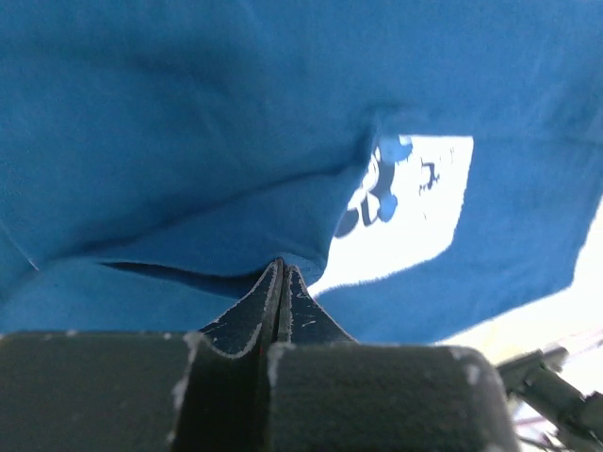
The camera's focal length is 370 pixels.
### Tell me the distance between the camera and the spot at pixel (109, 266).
Around 16.7 cm.

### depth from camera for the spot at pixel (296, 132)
Around 20.0 cm.

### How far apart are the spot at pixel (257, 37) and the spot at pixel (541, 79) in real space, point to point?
Around 24.8 cm.

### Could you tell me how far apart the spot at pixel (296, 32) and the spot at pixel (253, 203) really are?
Around 8.7 cm.

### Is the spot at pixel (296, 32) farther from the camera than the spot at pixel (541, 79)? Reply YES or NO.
NO.

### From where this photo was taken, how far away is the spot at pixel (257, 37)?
Around 16.9 cm.

